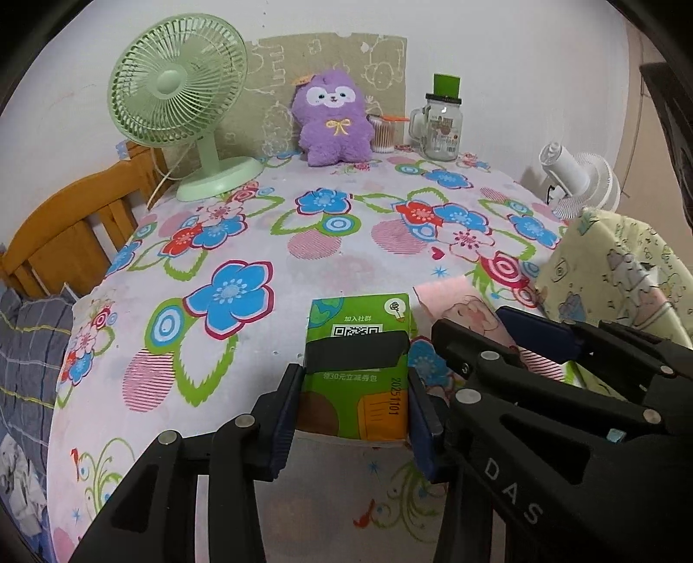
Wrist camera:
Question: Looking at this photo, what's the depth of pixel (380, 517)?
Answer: 0.11 m

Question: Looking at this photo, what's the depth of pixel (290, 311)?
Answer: 0.20 m

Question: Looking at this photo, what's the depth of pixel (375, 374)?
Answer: 0.11 m

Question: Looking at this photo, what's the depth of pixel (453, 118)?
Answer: 0.39 m

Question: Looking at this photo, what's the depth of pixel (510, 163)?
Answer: 0.63 m

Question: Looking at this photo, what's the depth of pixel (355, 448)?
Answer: 0.13 m

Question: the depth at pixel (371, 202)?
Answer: 0.32 m

